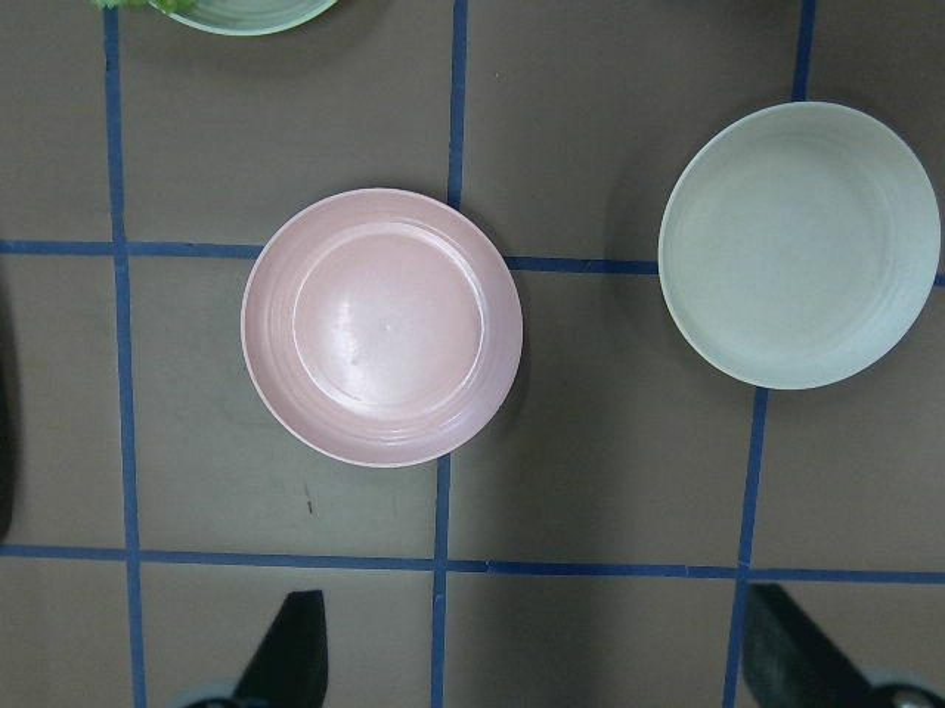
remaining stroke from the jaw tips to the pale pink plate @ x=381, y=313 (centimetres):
35.6
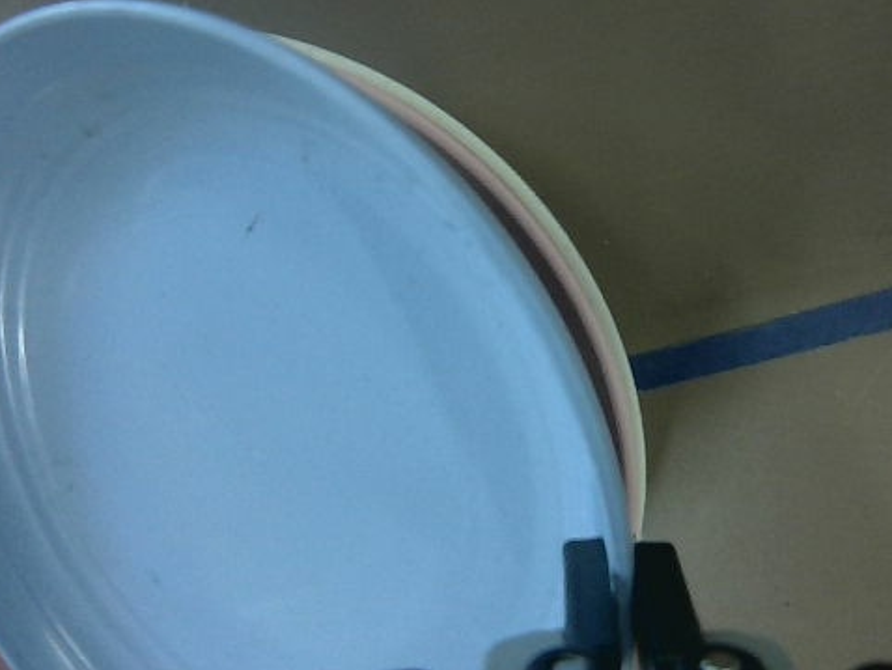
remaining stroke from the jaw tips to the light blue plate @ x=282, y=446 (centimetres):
3.4
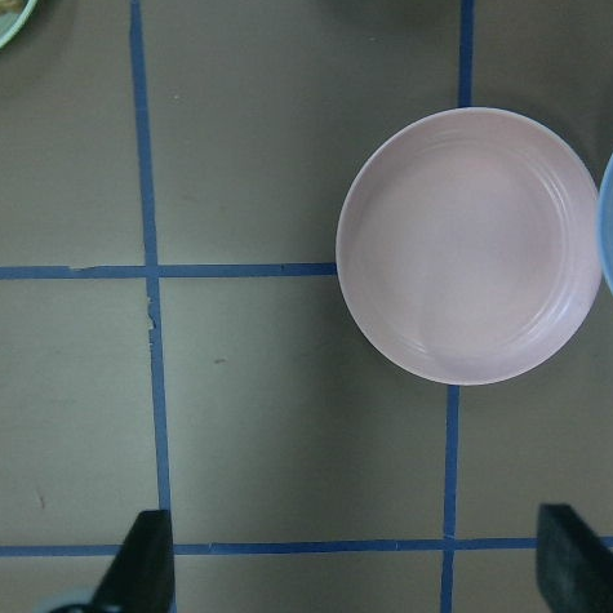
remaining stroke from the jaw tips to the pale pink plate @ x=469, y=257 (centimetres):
31.9
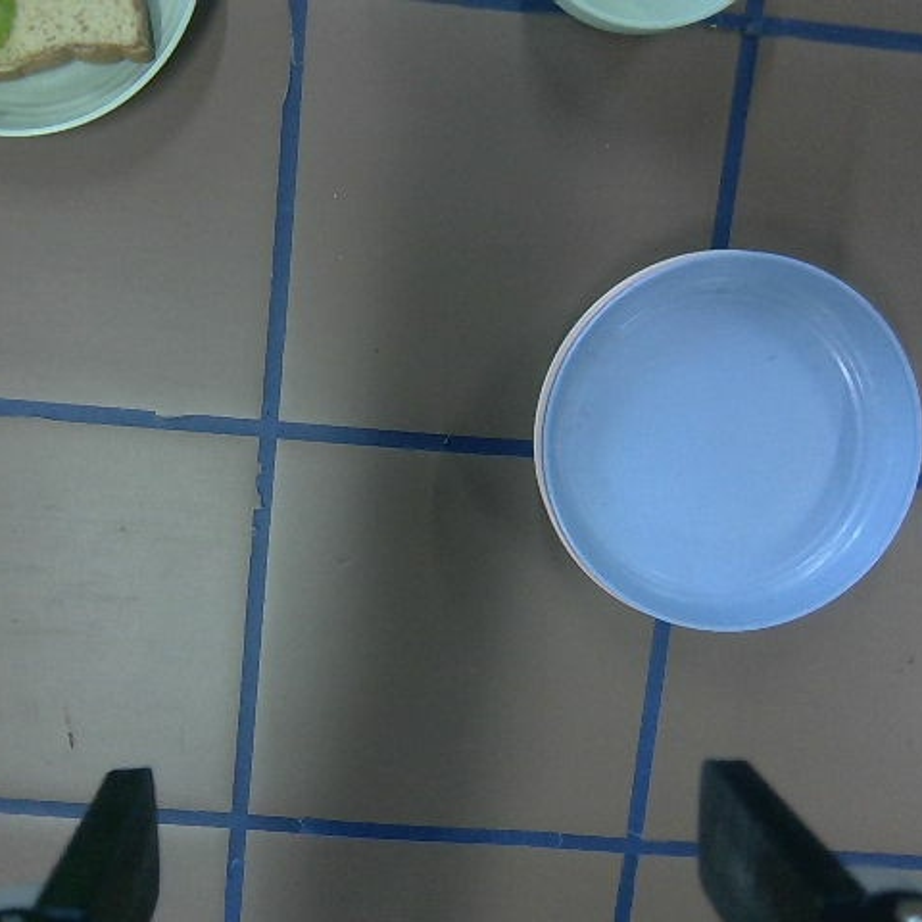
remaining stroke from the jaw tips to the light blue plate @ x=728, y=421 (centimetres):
35.6
